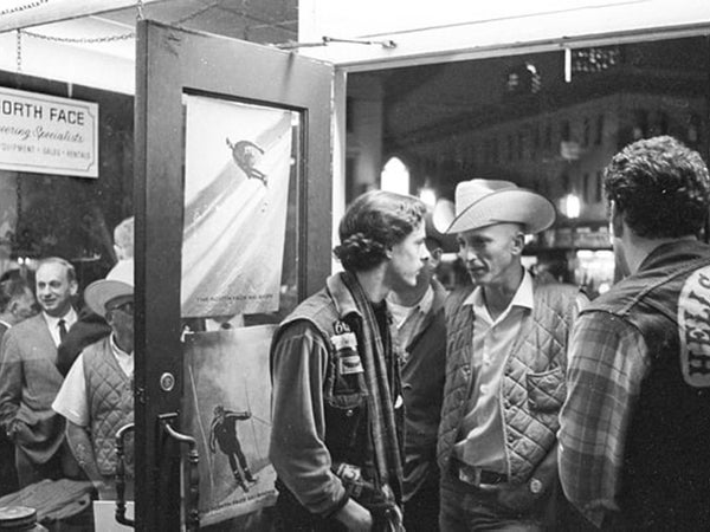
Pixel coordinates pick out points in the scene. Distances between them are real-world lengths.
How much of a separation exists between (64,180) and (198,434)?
183cm

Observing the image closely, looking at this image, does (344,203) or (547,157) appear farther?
(344,203)

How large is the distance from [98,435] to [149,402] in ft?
5.01

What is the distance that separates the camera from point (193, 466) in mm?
2917

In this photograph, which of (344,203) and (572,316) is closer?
(572,316)

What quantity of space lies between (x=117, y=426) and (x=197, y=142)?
1.59 metres

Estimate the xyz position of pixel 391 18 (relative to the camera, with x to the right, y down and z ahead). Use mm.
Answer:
(117, -802, 3372)

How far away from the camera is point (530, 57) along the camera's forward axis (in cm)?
306

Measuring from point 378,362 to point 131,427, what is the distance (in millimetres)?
781

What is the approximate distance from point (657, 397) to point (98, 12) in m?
2.55

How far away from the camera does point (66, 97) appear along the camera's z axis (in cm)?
451

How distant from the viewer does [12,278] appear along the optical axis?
454cm

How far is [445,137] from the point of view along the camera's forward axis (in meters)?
3.19

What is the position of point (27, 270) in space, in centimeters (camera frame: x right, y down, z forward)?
(-143, 2, 455)

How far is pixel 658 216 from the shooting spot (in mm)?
2672

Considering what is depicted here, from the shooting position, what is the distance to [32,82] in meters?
4.48

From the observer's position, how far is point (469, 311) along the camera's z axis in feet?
10.3

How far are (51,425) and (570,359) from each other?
2.48m

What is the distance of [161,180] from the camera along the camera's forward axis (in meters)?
2.91

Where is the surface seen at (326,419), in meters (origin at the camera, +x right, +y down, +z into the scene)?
(-0.09, 0.47, 3.18)

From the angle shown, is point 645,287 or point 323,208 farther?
point 323,208
